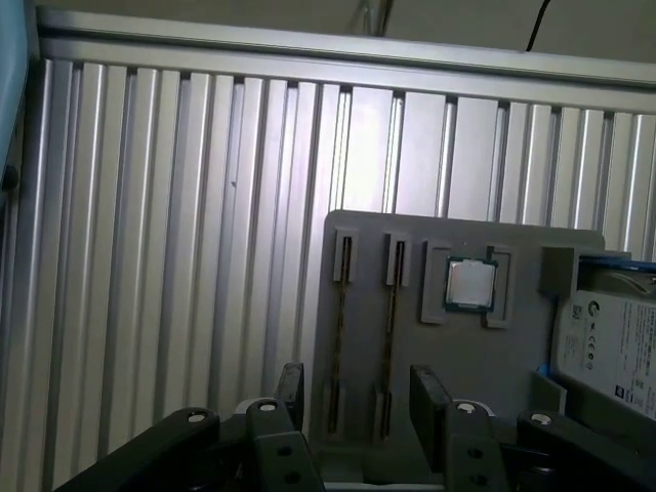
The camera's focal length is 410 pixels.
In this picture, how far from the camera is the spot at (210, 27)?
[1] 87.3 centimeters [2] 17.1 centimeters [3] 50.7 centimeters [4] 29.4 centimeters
4
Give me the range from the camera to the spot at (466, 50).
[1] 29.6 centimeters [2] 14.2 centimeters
1
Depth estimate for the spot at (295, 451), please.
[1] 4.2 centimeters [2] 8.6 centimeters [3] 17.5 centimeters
2
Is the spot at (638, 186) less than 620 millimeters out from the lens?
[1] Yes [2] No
1
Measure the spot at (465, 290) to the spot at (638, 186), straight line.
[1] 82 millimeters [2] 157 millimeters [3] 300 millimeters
2
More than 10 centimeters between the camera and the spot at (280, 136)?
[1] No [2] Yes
2
